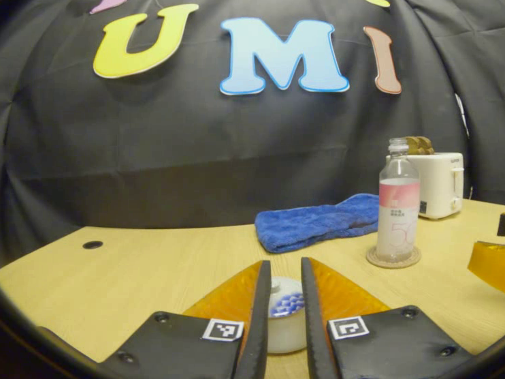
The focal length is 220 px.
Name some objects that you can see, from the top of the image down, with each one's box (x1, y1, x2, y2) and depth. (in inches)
blue letter M: [220, 17, 349, 95], 23.0 in
glass bottle: [376, 138, 420, 262], 10.6 in
white toaster: [407, 153, 464, 219], 15.7 in
blue towel: [255, 194, 378, 253], 16.4 in

